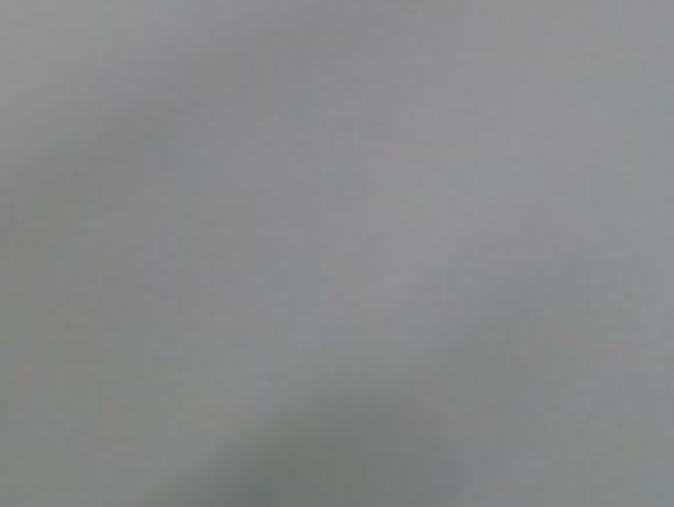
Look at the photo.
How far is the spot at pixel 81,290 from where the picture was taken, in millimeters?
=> About 163 mm.
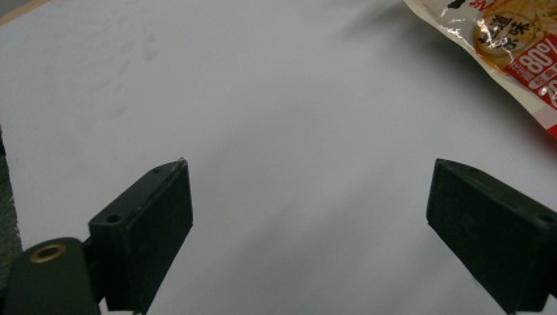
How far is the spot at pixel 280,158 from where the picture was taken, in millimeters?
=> About 154 mm.
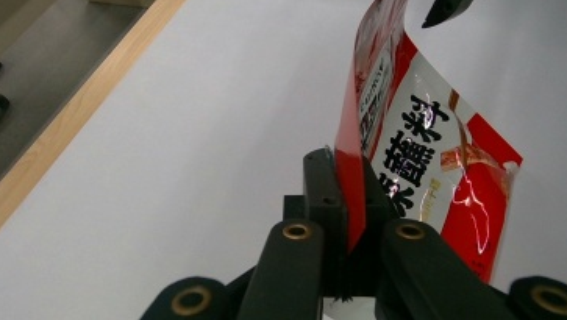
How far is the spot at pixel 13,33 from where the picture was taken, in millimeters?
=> About 1177 mm.
